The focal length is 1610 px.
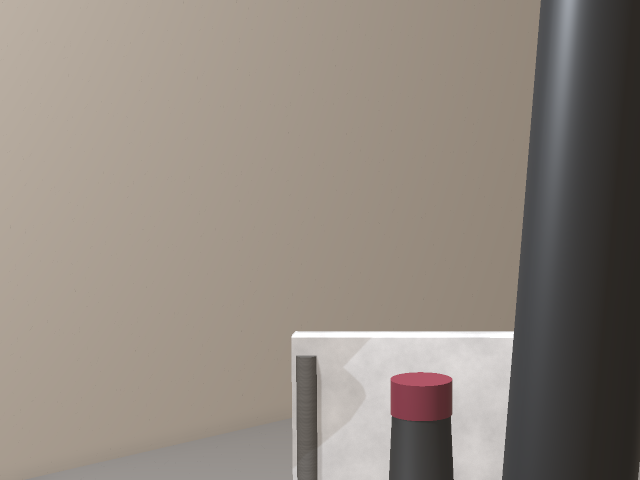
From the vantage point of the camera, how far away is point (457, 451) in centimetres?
217.6

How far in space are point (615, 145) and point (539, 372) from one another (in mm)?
87

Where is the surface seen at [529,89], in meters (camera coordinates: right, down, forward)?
(0.746, -0.536, 5.728)

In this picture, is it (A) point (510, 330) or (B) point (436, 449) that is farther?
(A) point (510, 330)

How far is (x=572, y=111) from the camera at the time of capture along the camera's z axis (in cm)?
56.4

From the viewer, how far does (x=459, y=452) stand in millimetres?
2176

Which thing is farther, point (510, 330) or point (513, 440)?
point (510, 330)

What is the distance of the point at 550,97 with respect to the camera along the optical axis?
0.571m

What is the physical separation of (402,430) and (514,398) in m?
0.178

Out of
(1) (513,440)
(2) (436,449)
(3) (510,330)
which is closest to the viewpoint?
(1) (513,440)

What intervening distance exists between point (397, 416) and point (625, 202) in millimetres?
237

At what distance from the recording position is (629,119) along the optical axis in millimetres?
562

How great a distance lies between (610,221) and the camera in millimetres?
567

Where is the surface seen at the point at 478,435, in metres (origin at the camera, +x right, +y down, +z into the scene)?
(0.214, 0.264, 2.171)

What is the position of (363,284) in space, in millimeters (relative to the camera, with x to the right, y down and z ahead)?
(143, 146, 5268)

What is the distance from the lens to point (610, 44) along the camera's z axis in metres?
0.556

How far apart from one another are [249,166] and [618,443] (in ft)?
14.204

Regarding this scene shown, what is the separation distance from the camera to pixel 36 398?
4459 mm

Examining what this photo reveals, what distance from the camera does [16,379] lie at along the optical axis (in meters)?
4.409

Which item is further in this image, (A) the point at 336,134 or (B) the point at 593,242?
(A) the point at 336,134

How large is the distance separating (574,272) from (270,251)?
4417 mm

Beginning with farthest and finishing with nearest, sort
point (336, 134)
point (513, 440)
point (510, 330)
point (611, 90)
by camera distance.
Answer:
point (510, 330) > point (336, 134) > point (513, 440) > point (611, 90)

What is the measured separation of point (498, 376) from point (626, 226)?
160.6 cm
